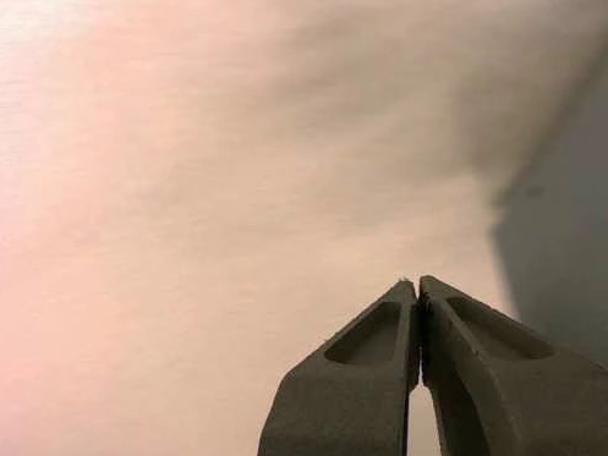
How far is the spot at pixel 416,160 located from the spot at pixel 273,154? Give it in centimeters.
4.9 cm

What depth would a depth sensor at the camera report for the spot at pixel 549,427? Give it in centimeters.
6.8 cm

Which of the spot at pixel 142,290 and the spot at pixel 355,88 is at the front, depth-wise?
The spot at pixel 355,88

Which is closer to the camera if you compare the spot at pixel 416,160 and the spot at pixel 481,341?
The spot at pixel 481,341

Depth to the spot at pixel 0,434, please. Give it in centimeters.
32.0 cm

